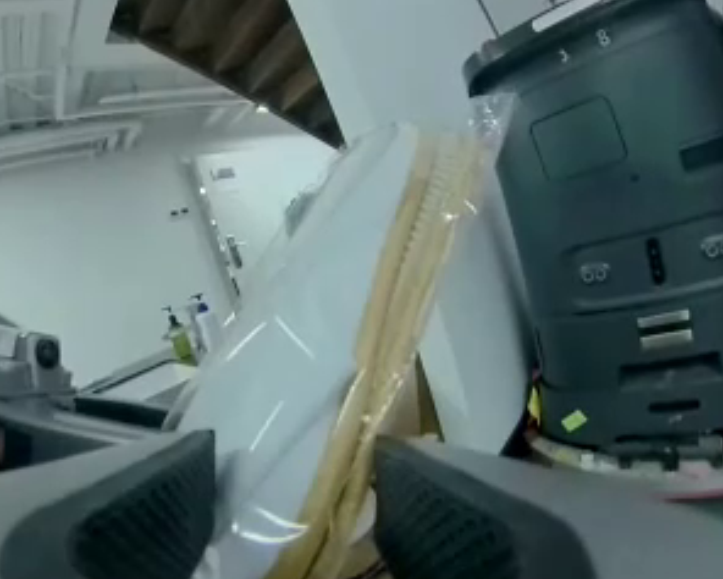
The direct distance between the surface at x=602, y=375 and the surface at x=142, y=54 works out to 2.8 meters.
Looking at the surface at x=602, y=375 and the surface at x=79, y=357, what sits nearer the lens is the surface at x=602, y=375.
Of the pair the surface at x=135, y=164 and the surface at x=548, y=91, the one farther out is the surface at x=135, y=164.
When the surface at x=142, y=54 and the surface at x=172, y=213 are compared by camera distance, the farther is the surface at x=172, y=213.
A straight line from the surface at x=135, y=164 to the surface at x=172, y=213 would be 0.6 meters long.
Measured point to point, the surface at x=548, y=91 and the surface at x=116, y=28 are 2.3 meters apart.
